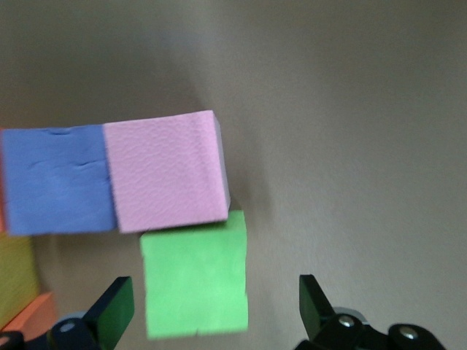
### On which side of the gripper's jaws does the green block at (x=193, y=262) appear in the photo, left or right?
Left

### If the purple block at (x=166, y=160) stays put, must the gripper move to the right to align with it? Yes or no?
No

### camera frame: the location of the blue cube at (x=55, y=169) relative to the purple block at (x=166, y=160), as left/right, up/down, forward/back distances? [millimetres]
Left: 62mm, down: 5mm, forward: 1mm

